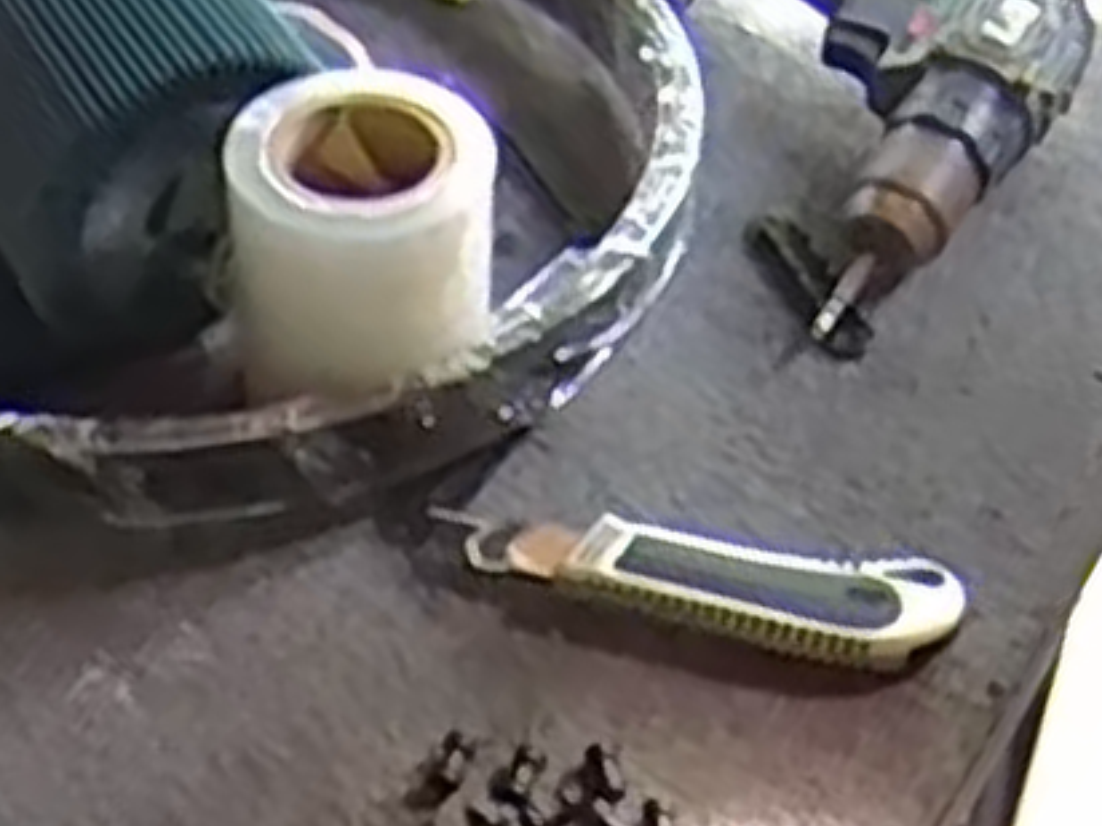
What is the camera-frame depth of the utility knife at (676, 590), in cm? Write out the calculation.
Edges: (430, 517), (968, 593)
Actual size across the view: about 16.9 cm
Size in the image = sqrt((968 - 430)^2 + (593 - 517)^2) = 543 px
Focal length: about 1940 px
Depth = focal length * actual size / size in the image = 1940 * 16.9 / 543 = 60.4 cm
